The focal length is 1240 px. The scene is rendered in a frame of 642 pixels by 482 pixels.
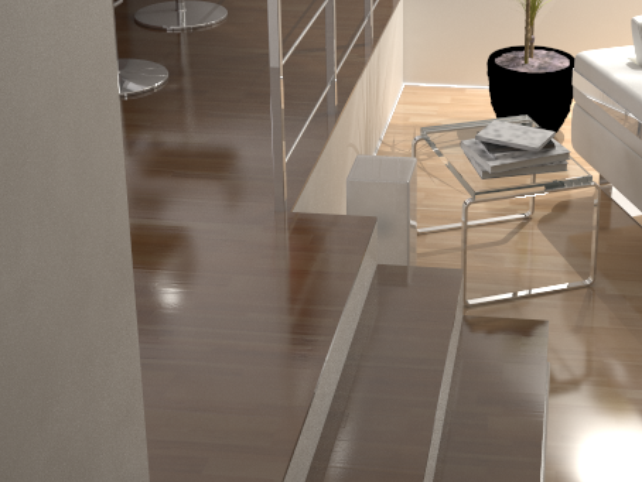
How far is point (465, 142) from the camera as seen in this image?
13.1ft

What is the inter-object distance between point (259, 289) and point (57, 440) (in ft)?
3.89

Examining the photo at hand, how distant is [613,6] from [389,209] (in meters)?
2.23

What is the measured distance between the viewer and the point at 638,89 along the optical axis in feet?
13.3

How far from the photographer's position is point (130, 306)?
234cm

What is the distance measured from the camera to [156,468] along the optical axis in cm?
260

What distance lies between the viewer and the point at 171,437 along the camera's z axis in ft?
8.81

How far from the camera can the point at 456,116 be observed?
5418 millimetres

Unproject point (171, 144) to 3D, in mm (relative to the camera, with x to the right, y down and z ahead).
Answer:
(-474, -312, 4058)

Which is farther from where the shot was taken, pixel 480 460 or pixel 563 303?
pixel 563 303

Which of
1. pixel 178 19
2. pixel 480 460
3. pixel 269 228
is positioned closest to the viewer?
pixel 480 460

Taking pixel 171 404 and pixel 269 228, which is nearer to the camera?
pixel 171 404

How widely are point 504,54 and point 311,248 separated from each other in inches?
82.7

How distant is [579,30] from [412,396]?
9.70ft

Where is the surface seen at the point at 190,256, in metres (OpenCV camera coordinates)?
(-0.34, 0.03, 3.38)

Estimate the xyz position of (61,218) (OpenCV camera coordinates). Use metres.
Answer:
(-0.40, -0.04, 1.99)

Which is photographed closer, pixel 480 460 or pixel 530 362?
pixel 480 460

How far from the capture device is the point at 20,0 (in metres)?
1.77

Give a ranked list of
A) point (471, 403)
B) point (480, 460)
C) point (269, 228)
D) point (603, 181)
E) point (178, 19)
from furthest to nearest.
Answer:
1. point (178, 19)
2. point (603, 181)
3. point (269, 228)
4. point (471, 403)
5. point (480, 460)

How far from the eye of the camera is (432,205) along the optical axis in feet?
15.2

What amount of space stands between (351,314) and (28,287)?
1.42m

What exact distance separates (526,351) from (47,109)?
6.25ft

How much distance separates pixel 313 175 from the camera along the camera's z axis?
388 cm
